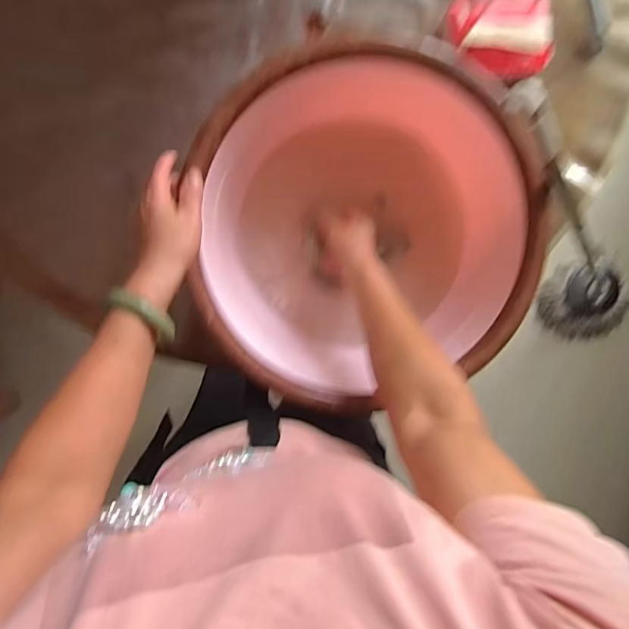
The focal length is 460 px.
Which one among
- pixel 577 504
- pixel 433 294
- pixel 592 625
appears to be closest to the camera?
pixel 592 625

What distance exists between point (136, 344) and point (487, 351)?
0.382 meters

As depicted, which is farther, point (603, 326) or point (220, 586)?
point (603, 326)

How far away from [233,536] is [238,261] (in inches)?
16.89

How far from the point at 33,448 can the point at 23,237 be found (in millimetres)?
446

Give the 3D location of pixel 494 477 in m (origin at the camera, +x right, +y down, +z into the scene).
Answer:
(0.120, 0.108, 0.309)

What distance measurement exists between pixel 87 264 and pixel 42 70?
26.6 centimetres

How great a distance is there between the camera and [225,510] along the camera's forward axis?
24.7 centimetres

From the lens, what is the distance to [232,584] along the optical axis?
0.698 ft

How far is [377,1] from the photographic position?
0.621 metres

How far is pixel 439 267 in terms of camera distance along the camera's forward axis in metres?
0.663

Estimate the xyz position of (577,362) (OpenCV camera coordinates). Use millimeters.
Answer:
(770, 141, 1361)

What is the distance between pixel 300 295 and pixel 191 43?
14.77 inches

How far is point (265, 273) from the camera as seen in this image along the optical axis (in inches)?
26.08

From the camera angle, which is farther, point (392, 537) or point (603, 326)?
point (603, 326)

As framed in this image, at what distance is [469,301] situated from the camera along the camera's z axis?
2.024 feet

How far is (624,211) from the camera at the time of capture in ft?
4.697

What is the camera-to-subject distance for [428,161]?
625 mm

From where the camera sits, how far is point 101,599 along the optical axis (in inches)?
7.97

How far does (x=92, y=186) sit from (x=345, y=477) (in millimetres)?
613

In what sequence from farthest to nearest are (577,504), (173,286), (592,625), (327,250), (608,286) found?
(577,504) > (608,286) > (327,250) > (173,286) > (592,625)

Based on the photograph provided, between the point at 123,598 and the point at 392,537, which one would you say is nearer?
the point at 123,598

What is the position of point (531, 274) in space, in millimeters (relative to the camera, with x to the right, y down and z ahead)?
(249, -46, 533)
